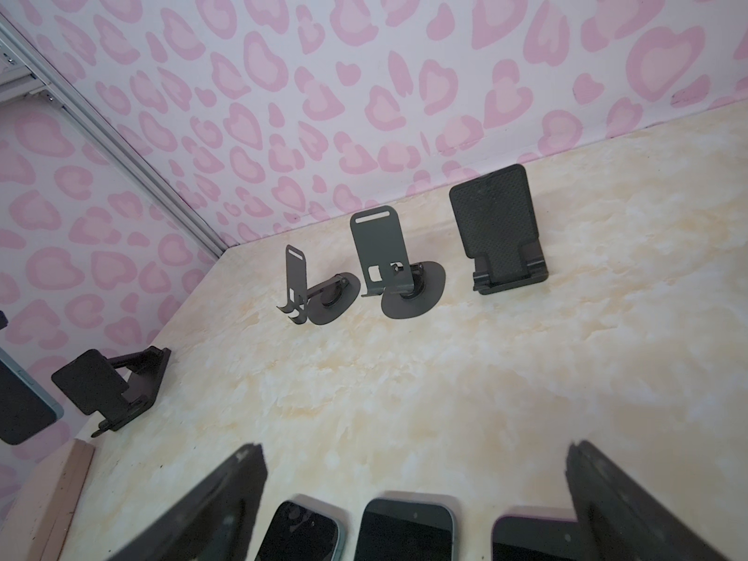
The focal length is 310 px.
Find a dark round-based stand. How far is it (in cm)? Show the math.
Pixel: (401, 306)
Edges: (388, 317), (443, 269)
Span in pixels = sqrt((443 - 388)^2 + (317 - 269)^2) = 73 px
Actual span ≈ 8.4 cm
Distance = focal length * actual span / span in pixels = 310 * 8.4 / 73 = 35.7 cm
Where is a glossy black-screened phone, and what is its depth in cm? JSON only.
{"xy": [526, 538], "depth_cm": 18.2}
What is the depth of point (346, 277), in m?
0.442
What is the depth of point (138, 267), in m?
0.659
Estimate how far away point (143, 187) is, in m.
0.672
